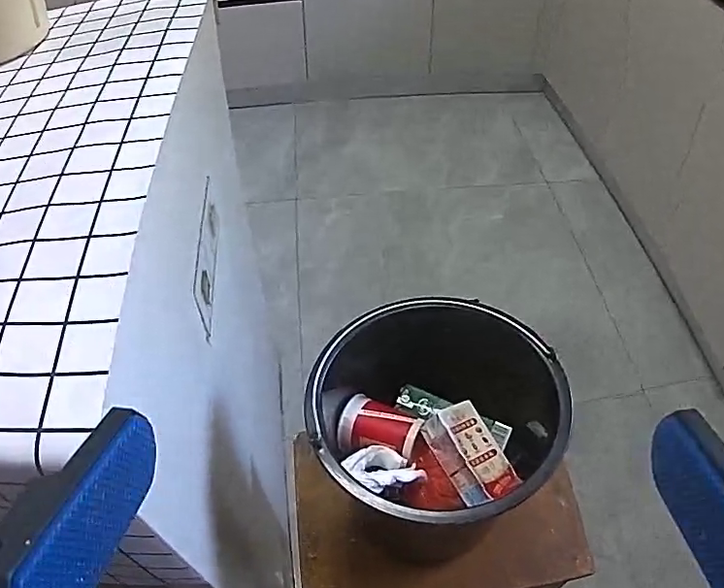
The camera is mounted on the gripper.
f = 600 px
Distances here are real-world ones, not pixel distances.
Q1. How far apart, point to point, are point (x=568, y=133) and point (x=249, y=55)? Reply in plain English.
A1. My estimate is 3.7 feet.

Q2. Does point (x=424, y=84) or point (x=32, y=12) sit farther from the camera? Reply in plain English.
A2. Point (x=424, y=84) is deeper.

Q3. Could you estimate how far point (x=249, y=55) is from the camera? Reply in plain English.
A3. Close to 6.1 feet.

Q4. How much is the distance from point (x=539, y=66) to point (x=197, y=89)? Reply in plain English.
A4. Around 5.6 feet, point to point.

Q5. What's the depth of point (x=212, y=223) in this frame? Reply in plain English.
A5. It's about 2.2 feet away.

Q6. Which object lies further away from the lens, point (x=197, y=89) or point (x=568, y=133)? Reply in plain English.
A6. Point (x=568, y=133) is the farther one.

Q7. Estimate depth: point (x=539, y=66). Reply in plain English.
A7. It's roughly 6.5 feet from the lens.

